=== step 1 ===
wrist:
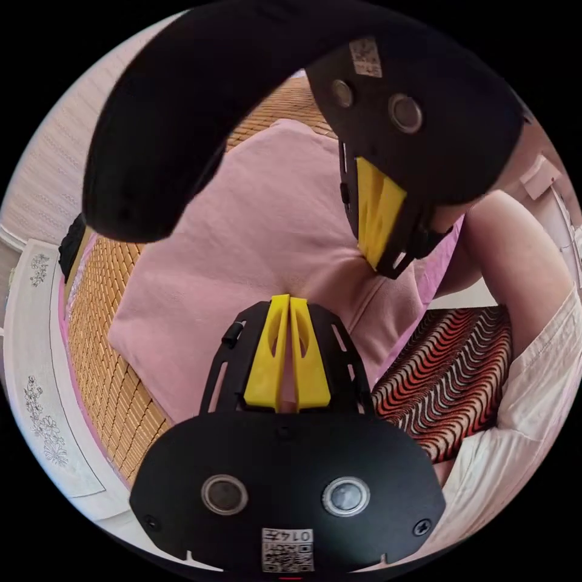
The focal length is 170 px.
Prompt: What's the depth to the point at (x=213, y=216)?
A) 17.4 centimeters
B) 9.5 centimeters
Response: A

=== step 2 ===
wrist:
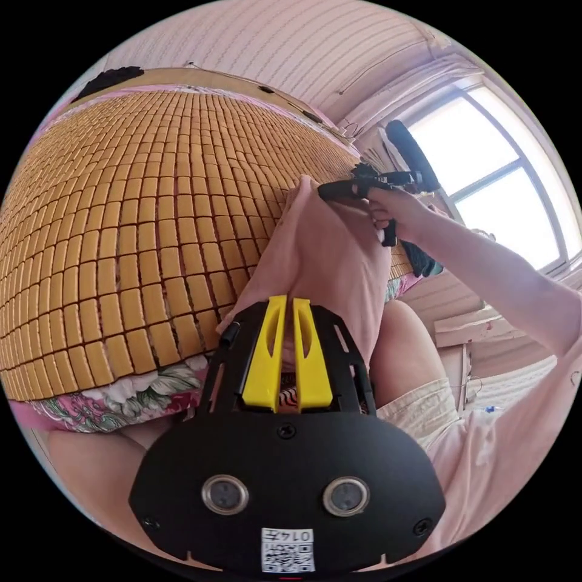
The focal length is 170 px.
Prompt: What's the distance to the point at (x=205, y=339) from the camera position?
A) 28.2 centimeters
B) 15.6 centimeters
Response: B

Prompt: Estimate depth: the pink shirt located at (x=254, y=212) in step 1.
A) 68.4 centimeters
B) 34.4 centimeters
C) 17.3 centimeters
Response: C

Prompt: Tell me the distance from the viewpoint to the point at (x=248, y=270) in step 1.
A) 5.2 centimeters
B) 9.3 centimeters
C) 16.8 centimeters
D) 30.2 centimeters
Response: C

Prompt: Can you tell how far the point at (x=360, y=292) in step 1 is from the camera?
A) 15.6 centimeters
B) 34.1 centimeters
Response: A

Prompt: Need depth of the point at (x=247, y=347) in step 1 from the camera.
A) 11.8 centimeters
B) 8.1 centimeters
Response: B

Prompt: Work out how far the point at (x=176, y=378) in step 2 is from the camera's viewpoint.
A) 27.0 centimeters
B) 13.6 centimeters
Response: B

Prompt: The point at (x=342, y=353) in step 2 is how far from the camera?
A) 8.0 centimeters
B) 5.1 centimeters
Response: A

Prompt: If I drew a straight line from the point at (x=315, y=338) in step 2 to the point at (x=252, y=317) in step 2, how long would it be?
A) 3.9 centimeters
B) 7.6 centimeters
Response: A

